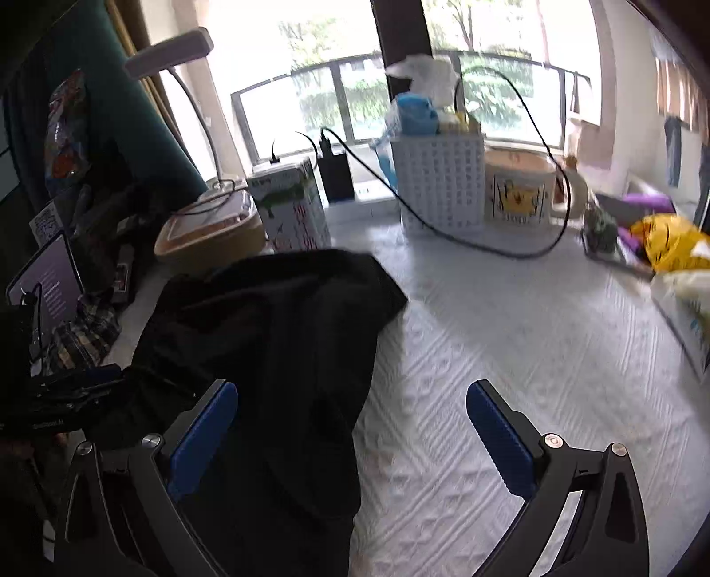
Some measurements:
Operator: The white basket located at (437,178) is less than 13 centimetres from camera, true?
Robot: No.
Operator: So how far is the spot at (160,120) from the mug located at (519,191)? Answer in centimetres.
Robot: Roughly 50.3 centimetres.
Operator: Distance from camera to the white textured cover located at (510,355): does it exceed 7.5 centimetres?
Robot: Yes.
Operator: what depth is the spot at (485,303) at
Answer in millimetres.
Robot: Maybe 210 millimetres.
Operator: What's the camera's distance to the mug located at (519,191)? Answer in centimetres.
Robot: The mug located at (519,191) sits about 22.8 centimetres away.
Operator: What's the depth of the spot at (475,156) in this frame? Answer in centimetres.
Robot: It's roughly 21.9 centimetres from the lens.
